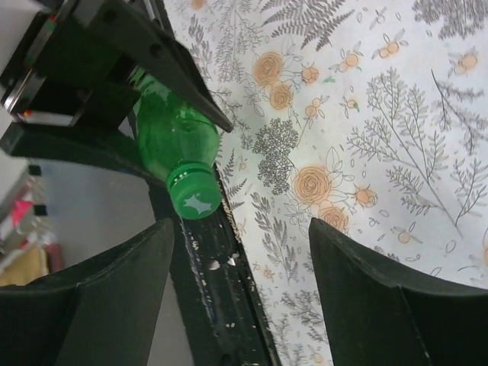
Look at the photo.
> Relative to the bottle at (178, 139), is a leftward gripper move in the camera view a move toward or away from it?
Toward.
> If a banner gradually covered the image from the top down, which of the bottle at (178, 139) or the green cap at (195, 196) would be hidden first?
The bottle.
